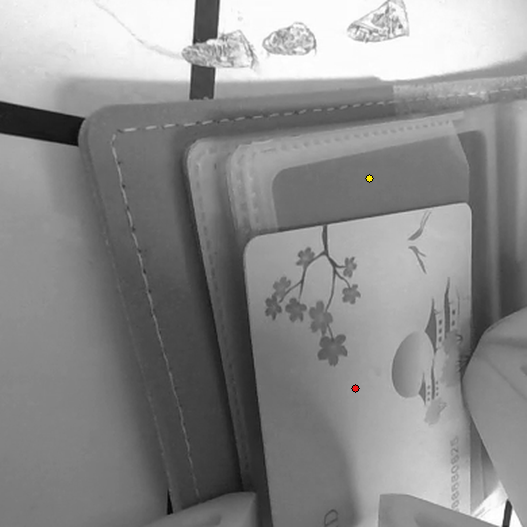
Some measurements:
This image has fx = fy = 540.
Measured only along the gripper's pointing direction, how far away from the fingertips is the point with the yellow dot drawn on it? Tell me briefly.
Still 20 mm.
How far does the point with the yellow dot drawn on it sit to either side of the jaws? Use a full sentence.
Roughly 8 mm to the right for the point with the yellow dot drawn on it.
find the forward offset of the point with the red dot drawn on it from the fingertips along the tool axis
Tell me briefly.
Estimated 10 mm.
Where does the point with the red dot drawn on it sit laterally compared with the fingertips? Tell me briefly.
That's 6 mm to the right.
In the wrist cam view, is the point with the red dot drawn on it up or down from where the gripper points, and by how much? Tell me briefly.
A correction of 21 mm up.
